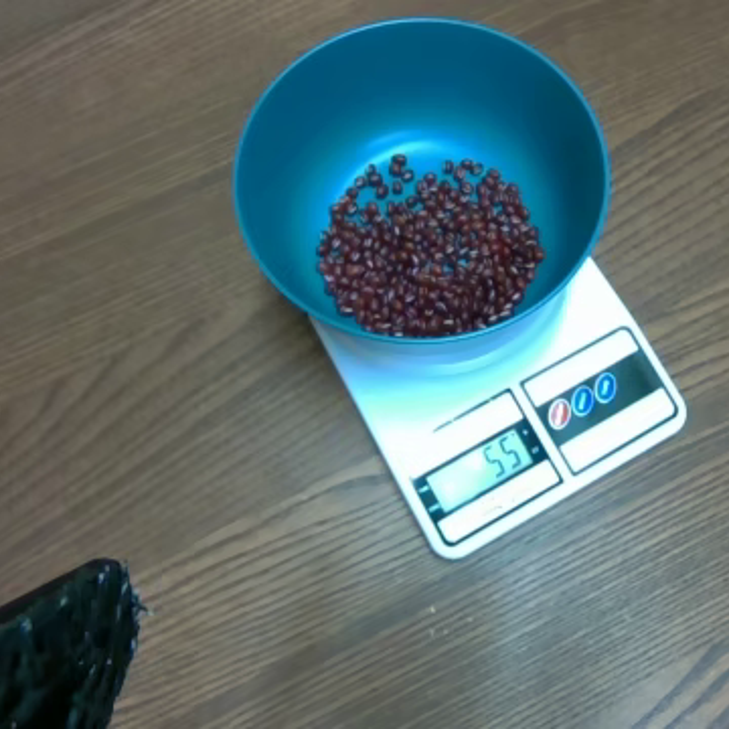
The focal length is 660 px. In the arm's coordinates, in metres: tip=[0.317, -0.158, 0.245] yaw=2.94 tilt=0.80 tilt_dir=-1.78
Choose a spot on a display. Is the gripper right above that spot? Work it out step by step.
Display: at (478, 464)
Spot straight below the gripper: (448, 602)
Error right in the image ≈ 0.014 m
Error up in the image ≈ 0.066 m
Image right, in the arm's axes = (cos(yaw), sin(yaw)) = (cos(2.94), sin(2.94)) = (-0.980, 0.200)
Image up, in the arm's axes = (-sin(yaw), cos(yaw)) = (-0.200, -0.980)
Move = error right × image right + error up × image up = 0.014 × (-0.980, 0.200) + 0.066 × (-0.200, -0.980) = (-0.027, -0.062) m
Target = tip + move = (0.317, -0.158) + (-0.027, -0.062) = (0.290, -0.220) m
Length of the move = √((-0.027)² + (-0.062)²) = 0.068 m
Lined up (within 0.02 m)? 0.068 ≥ 0.02, so no
